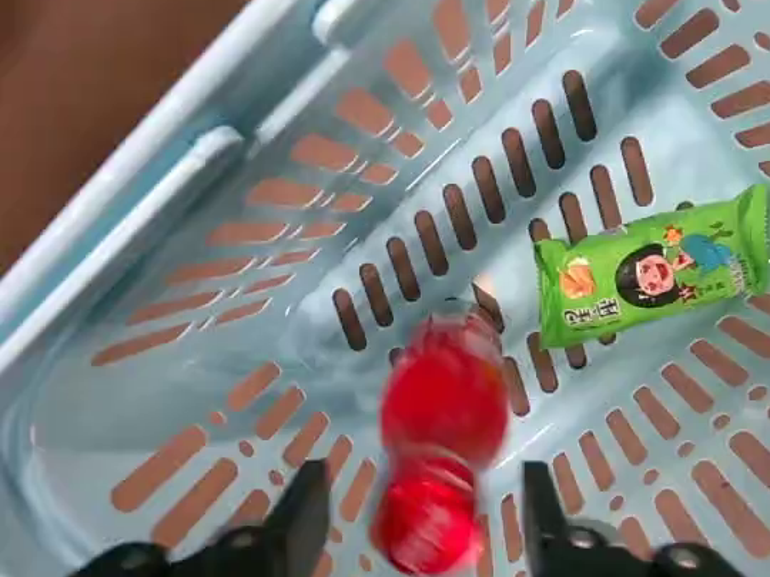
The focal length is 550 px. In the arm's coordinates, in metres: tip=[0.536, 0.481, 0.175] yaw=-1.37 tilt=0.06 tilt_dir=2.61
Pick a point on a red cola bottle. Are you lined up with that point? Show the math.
Red cola bottle: at (438, 423)
Going straight down, the gripper lands at: (428, 481)
Gap right in the picture ≈ 0.000 m
Gap up in the picture ≈ 0.000 m
Picture right, in the arm's axes = (cos(yaw), sin(yaw)) = (cos(-1.37), sin(-1.37)) = (0.199, -0.980)
Picture up, in the arm's axes = (-sin(yaw), cos(yaw)) = (0.980, 0.199)
Move = gap right * picture right + gap up * picture up = 0.000 * (0.199, -0.980) + 0.000 * (0.980, 0.199) = (0.000, 0.000) m
New position = tip + move = (0.536, 0.481) + (0.000, 0.000) = (0.536, 0.481) m
Distance to move = sqrt(0.000^2 + 0.000^2) = 0.000 m
Lined up (within 0.02 m)? 0.000 < 0.02, so yes
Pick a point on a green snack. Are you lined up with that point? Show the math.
Green snack: at (653, 271)
Going straight down, the gripper lands at: (428, 481)
Gap right in the picture ≈ 0.101 m
Gap up in the picture ≈ 0.042 m
Picture right, in the arm's axes = (cos(yaw), sin(yaw)) = (cos(-1.37), sin(-1.37)) = (0.199, -0.980)
Picture up, in the arm's axes = (-sin(yaw), cos(yaw)) = (0.980, 0.199)
Move = gap right * picture right + gap up * picture up = 0.101 * (0.199, -0.980) + 0.042 * (0.980, 0.199) = (0.061, -0.091) m
New position = tip + move = (0.536, 0.481) + (0.061, -0.091) = (0.597, 0.390) m
Distance to move = sqrt(0.061^2 + (-0.091)^2) = 0.110 m
Lined up (within 0.02 m)? 0.110 >= 0.02, so no
